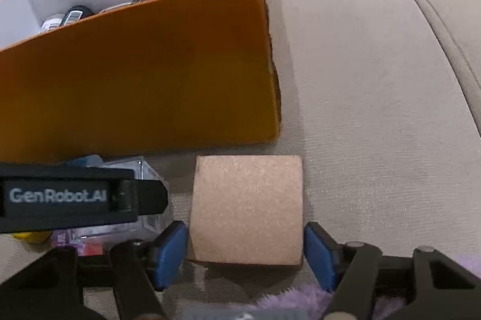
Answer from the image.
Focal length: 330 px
In this photo, which way must the orange box at pixel (121,86) travel vertically to reach the cork block at pixel (246,206): up or down?
Down
Which way, left or right, should the orange box at pixel (121,86) be dragged across the image to reach the cork block at pixel (246,206)?
Right
I'm curious, is the cork block at pixel (246,206) wider than 100mm?
No
